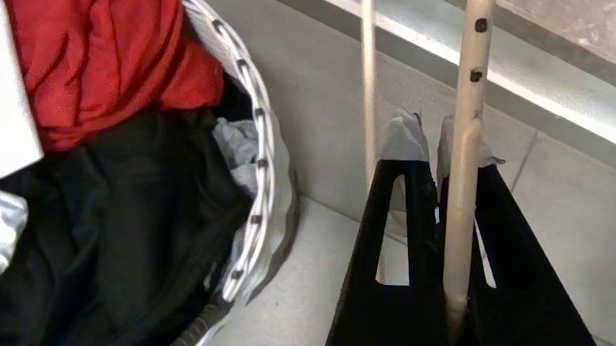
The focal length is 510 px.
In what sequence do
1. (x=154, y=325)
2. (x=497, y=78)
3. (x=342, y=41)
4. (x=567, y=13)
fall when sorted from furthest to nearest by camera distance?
(x=342, y=41) → (x=497, y=78) → (x=567, y=13) → (x=154, y=325)

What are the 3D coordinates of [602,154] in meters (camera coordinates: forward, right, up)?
(0.646, 0.401, 0.024)

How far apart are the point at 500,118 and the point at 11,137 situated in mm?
568

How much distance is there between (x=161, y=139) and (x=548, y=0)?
352mm

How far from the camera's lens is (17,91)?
351 mm

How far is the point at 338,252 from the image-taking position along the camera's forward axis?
2.365 ft

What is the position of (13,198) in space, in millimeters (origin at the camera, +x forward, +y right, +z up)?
(363, -187, -16)

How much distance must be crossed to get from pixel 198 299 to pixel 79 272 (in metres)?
0.085

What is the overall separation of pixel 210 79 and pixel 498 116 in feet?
1.417

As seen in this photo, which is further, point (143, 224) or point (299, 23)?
point (299, 23)

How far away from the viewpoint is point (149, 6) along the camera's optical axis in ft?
1.217

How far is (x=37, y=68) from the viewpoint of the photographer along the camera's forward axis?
35.3cm

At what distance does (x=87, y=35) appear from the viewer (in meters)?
0.358

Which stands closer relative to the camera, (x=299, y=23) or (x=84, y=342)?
(x=84, y=342)

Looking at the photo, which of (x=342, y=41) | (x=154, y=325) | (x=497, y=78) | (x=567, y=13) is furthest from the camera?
(x=342, y=41)

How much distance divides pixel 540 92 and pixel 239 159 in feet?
1.299

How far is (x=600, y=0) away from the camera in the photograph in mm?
428

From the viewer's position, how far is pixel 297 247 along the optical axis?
0.726 m

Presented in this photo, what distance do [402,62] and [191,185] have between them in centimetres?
42.2

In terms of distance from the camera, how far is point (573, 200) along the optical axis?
670 millimetres

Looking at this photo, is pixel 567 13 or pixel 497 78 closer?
pixel 567 13

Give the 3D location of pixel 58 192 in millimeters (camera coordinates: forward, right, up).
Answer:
(399, -176, -13)

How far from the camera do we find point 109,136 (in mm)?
399
